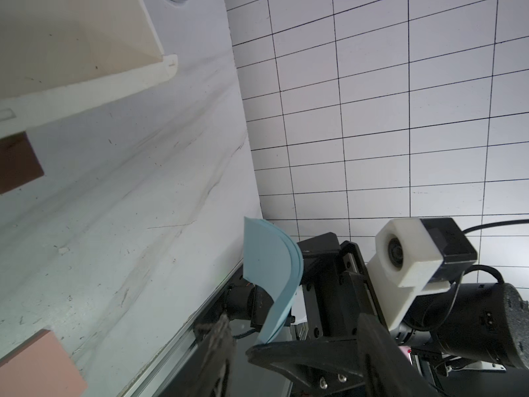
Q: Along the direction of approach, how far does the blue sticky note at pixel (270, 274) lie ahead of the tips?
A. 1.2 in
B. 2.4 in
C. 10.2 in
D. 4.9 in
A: B
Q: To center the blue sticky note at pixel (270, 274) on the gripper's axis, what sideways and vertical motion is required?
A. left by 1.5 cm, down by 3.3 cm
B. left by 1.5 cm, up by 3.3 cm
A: A
